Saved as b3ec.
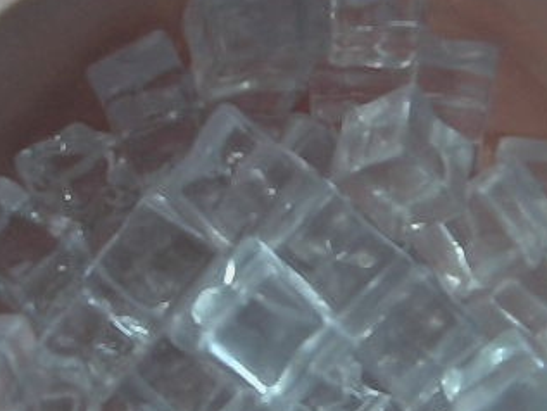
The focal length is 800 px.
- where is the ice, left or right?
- Right
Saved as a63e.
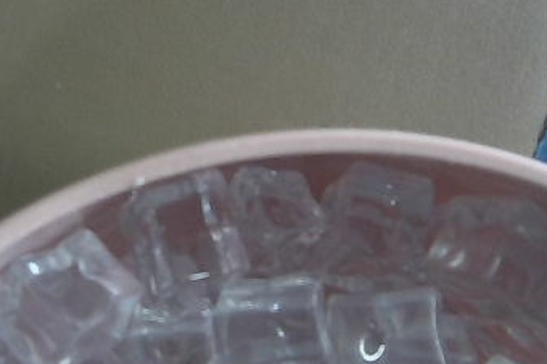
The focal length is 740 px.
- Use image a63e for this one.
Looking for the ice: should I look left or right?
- Left
